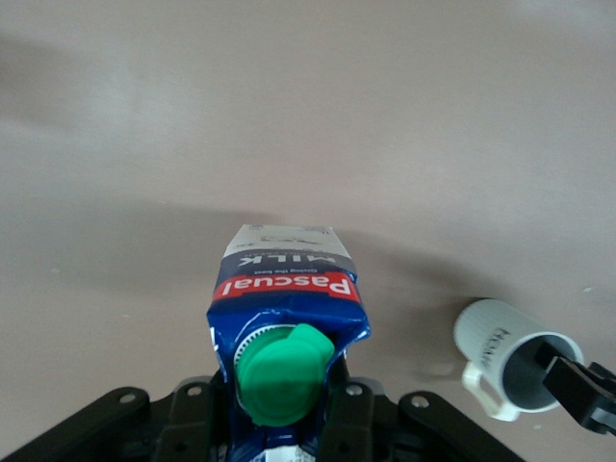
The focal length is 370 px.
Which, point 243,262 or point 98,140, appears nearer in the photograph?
point 243,262

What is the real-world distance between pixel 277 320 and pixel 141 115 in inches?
12.75

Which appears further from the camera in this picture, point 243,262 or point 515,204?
point 515,204

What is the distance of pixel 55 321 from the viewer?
40.1 cm

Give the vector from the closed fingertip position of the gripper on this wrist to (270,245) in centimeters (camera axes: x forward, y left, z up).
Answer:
(3.0, 1.1, 5.7)

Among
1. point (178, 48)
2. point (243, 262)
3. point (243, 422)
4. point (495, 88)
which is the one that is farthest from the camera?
point (495, 88)

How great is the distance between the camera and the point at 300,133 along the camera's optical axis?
1.258 feet

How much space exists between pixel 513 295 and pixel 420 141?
8.32 inches

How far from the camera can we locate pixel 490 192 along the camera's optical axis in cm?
40.9

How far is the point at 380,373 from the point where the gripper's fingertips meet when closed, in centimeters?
30.7

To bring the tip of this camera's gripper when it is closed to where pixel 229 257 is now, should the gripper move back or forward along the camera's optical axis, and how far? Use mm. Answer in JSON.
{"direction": "forward", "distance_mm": 20}

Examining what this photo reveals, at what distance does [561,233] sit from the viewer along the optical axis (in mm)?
423

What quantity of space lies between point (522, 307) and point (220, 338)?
42.0 cm

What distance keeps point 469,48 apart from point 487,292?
10.47 inches

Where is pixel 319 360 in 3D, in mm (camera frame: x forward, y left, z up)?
(124, -3, -42)

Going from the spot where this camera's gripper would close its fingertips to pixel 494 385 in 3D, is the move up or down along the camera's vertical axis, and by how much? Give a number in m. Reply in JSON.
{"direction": "down", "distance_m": 0.081}

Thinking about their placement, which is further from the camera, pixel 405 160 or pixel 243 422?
pixel 405 160

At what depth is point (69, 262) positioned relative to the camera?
1.280 feet

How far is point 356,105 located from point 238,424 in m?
0.331

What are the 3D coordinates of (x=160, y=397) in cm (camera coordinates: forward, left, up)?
(42.5, 17.3, -18.6)

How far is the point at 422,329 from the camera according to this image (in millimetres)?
432

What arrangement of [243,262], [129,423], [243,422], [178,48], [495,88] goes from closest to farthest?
[129,423]
[243,422]
[243,262]
[178,48]
[495,88]

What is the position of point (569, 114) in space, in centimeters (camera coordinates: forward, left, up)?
(40.0, -27.9, 13.1)

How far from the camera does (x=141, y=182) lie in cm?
38.1

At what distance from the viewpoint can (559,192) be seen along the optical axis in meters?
0.415

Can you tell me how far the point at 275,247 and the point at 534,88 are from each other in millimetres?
364

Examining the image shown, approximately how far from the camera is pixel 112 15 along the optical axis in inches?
13.84
